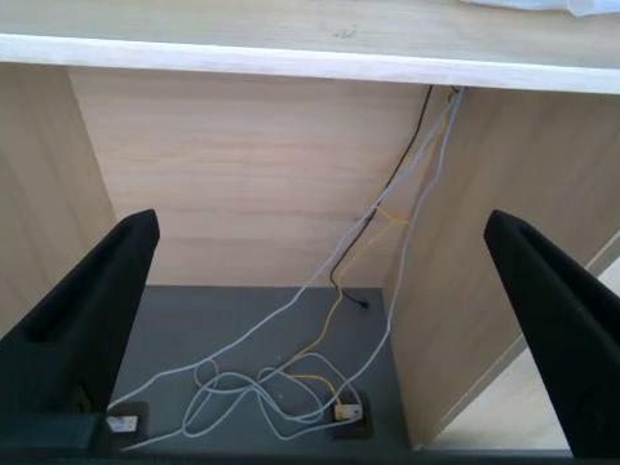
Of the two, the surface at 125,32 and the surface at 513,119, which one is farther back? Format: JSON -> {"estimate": "surface at 513,119"}
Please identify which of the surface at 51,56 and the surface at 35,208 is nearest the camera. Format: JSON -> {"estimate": "surface at 51,56"}
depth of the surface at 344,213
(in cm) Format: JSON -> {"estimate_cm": 110.8}
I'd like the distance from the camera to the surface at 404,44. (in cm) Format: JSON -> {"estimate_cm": 31.4}
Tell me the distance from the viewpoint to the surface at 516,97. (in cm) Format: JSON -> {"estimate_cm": 68.3}
